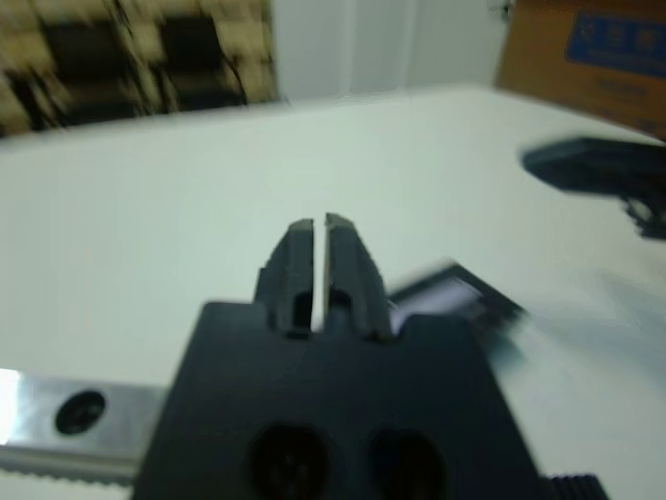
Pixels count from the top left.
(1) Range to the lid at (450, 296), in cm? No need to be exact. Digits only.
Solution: 23
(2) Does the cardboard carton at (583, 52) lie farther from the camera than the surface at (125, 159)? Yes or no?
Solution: Yes.
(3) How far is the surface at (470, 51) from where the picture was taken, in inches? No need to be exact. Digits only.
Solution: 84
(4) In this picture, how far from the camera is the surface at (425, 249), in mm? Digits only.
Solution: 287
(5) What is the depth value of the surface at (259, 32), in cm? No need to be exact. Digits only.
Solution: 235
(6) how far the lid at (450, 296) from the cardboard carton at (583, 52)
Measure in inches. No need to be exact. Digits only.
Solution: 93
